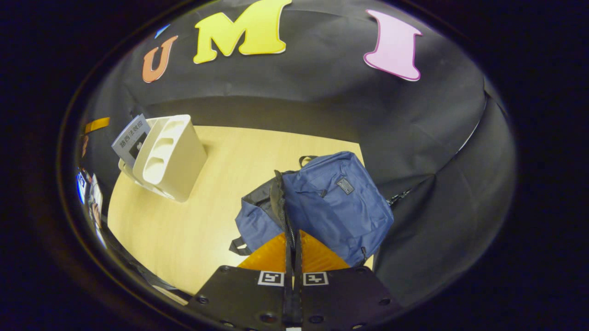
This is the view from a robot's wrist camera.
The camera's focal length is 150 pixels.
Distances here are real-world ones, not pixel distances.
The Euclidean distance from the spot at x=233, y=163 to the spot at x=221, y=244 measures 295 millimeters.
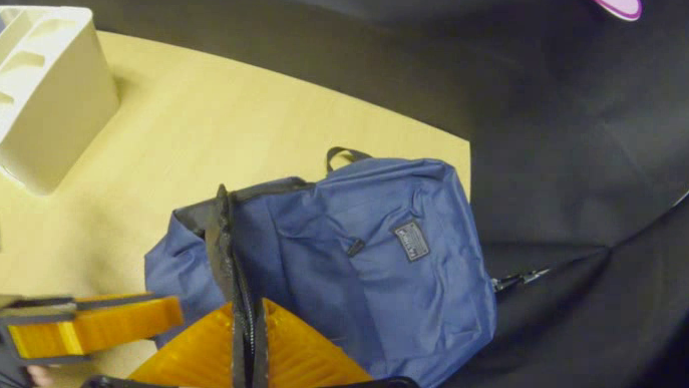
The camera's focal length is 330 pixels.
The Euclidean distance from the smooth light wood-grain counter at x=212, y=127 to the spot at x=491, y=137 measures 429 millimeters.
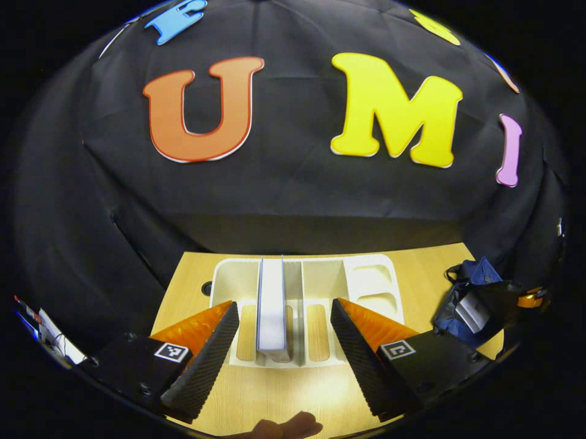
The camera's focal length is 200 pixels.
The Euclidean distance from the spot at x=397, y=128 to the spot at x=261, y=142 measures 309 millimeters.
